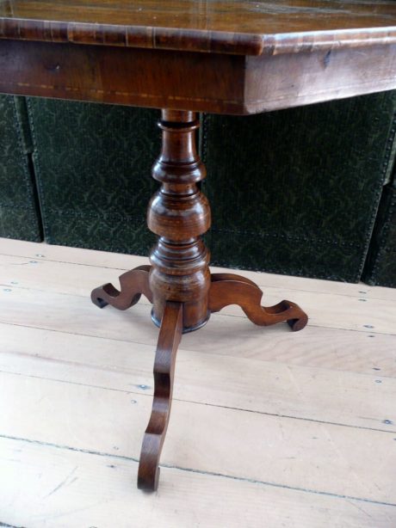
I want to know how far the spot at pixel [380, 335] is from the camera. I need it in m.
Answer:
1.59
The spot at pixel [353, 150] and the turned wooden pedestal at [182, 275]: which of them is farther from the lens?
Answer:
spot at pixel [353, 150]
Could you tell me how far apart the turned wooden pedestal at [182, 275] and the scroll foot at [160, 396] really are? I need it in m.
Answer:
0.24
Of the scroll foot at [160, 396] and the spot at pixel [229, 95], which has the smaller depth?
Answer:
spot at pixel [229, 95]
